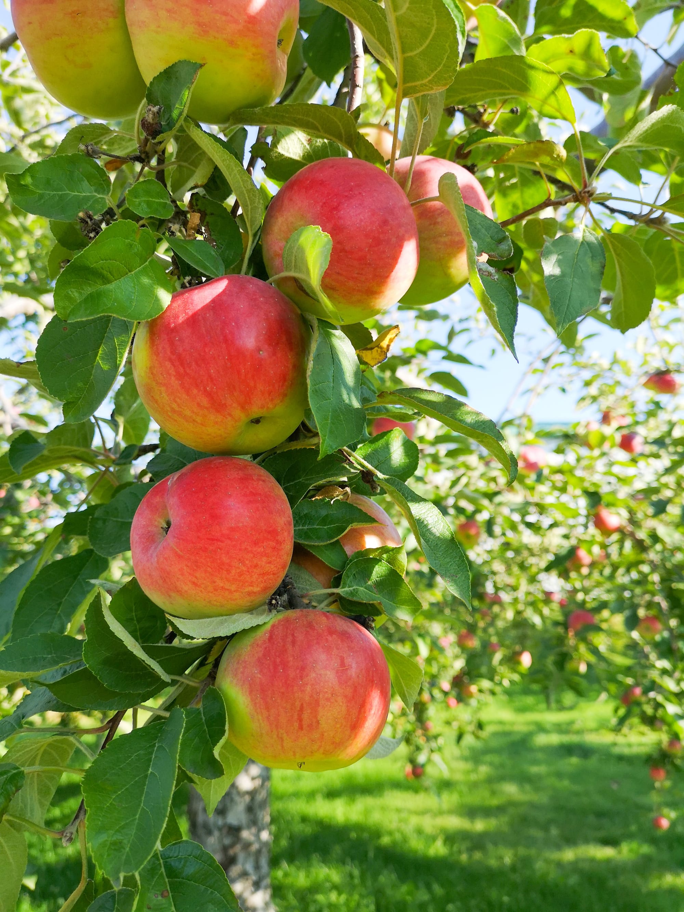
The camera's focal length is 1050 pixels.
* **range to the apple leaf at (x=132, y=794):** 432 mm
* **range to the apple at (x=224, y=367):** 467 mm
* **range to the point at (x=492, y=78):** 568 mm
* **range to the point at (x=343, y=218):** 483 mm
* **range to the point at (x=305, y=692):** 477 mm
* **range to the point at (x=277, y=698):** 474 mm
